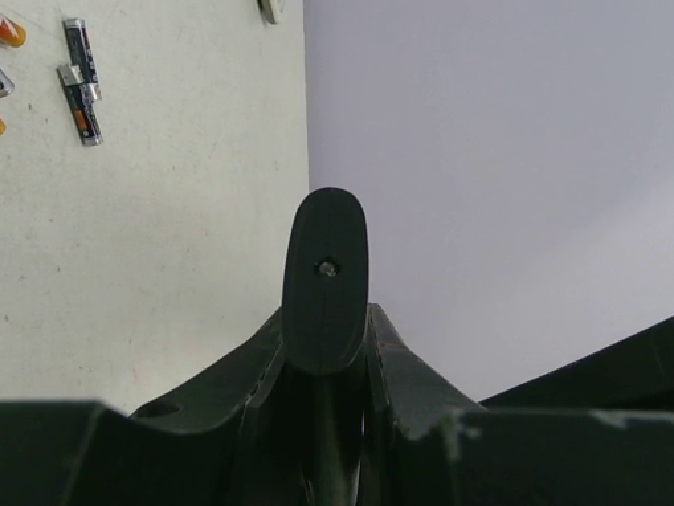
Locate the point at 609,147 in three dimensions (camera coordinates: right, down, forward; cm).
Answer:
(42.8, -16.5, 79.8)

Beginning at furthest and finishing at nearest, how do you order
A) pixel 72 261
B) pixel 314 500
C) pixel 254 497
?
pixel 72 261 → pixel 314 500 → pixel 254 497

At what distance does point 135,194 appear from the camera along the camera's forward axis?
0.34 meters

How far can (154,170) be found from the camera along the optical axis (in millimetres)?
364

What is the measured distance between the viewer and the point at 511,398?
17.9 centimetres

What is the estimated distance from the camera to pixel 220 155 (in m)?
0.48

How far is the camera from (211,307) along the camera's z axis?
0.45 m

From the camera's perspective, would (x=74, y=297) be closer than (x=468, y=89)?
Yes

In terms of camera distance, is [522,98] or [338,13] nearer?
[522,98]

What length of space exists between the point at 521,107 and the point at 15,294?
2.532ft

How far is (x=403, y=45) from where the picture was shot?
2.800 ft

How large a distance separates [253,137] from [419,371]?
1.702 ft

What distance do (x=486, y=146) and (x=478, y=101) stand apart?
0.244 ft

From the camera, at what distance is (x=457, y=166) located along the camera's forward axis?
83.7 cm

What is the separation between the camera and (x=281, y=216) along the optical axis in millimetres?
681

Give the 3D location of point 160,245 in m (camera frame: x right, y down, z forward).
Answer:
(-0.124, -0.005, 0.371)

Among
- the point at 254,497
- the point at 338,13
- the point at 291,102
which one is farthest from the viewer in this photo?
the point at 338,13

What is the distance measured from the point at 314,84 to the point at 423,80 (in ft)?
0.59

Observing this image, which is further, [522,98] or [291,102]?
[522,98]

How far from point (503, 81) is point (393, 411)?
0.85 meters

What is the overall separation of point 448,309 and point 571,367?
2.219 ft

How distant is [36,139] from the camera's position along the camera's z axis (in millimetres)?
255

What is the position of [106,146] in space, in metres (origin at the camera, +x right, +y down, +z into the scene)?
(-0.137, -0.063, 0.311)
